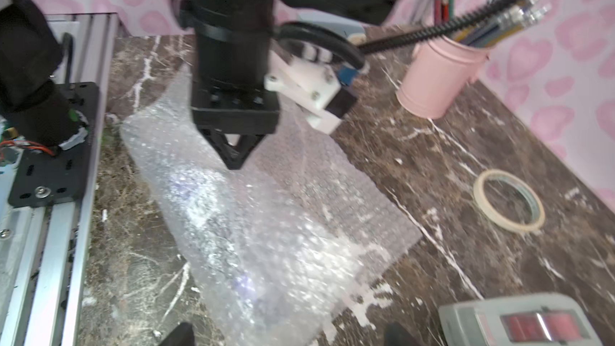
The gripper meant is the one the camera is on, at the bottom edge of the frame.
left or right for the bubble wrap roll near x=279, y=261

From what I can see, left.

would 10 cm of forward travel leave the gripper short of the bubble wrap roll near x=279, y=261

Yes

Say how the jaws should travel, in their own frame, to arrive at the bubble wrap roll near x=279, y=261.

It's 1.1 cm to the left, 9.5 cm down and 15.1 cm forward.

